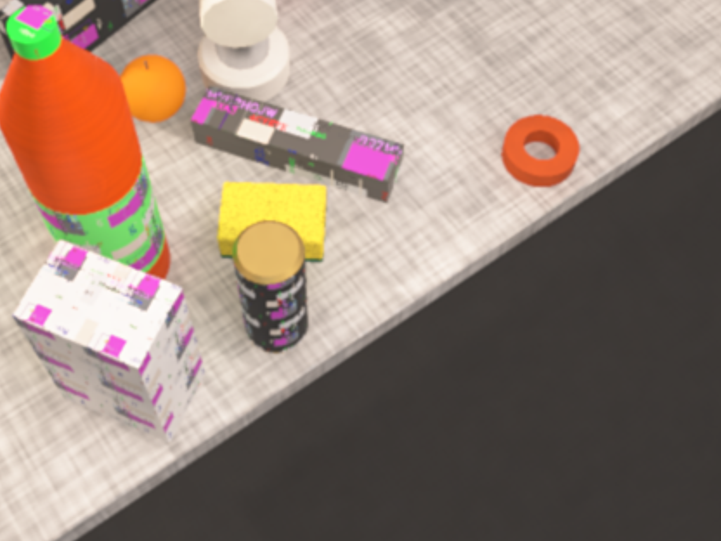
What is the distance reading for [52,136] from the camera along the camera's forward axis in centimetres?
65.6

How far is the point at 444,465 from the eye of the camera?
5.066 ft

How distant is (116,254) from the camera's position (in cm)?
79.2

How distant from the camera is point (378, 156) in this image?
902 mm

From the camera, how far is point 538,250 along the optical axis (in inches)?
67.49

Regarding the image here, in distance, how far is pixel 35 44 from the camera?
609 millimetres

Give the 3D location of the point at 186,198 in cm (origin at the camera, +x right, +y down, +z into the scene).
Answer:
(-15.7, -6.5, 92.1)

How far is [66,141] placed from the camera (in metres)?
0.660

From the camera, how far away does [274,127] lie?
0.914 meters

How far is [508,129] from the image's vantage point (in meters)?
0.941
